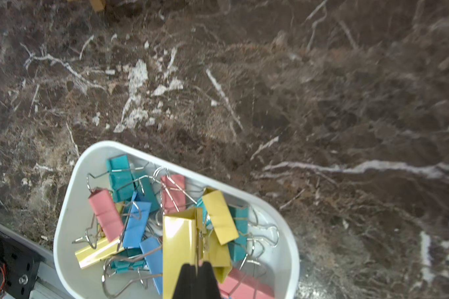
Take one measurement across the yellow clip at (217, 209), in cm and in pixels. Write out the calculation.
Real size ≈ 4.9 cm
Edges: (210, 192), (230, 241)
Size in the image = √((230 − 210)² + (241 − 192)²) = 53 px
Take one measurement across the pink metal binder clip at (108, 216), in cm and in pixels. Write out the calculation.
Real size ≈ 5.4 cm
Edges: (95, 189), (118, 237)
Size in the image = √((118 − 95)² + (237 − 189)²) = 53 px
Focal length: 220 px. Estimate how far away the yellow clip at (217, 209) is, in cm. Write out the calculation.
Depth = focal length × real size / size in the image = 220 × 4.9 / 53 = 20.3 cm
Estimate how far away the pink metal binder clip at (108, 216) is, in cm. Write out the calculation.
Depth = focal length × real size / size in the image = 220 × 5.4 / 53 = 22.4 cm
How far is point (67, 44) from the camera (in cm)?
37.1
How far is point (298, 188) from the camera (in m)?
0.232
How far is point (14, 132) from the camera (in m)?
0.398
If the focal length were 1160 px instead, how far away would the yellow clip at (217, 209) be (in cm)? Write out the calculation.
Depth = focal length × real size / size in the image = 1160 × 4.9 / 53 = 107.2 cm
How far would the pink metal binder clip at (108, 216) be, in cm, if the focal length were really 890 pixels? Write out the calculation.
Depth = focal length × real size / size in the image = 890 × 5.4 / 53 = 90.7 cm
